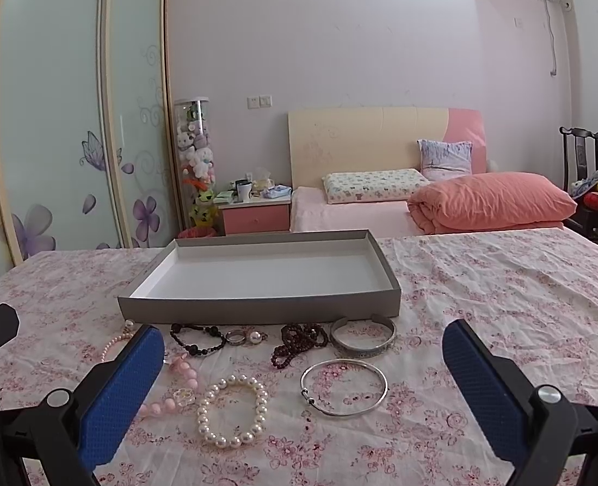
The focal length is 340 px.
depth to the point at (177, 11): 196.4 cm.
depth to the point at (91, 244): 136.0 cm.
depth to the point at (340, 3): 196.5 cm.
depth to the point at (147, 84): 186.0 cm.
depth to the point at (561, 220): 112.9 cm.
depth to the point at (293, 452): 20.0 cm.
